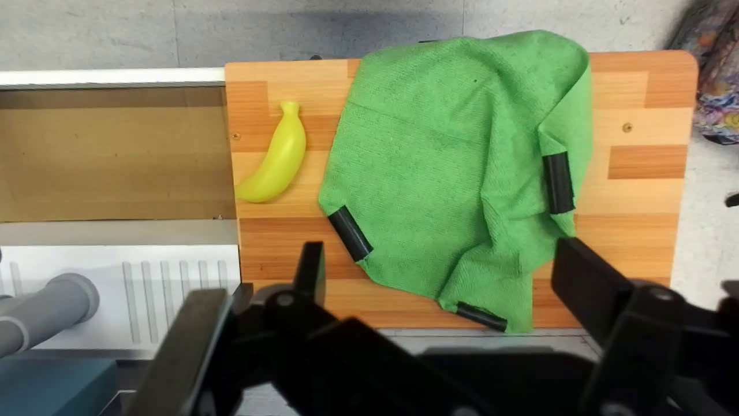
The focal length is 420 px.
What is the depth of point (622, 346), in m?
0.088
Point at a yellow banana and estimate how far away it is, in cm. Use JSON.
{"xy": [277, 156], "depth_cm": 34.8}
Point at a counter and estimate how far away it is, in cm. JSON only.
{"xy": [629, 190], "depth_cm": 35.9}
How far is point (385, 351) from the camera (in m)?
0.087
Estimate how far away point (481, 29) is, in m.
0.870
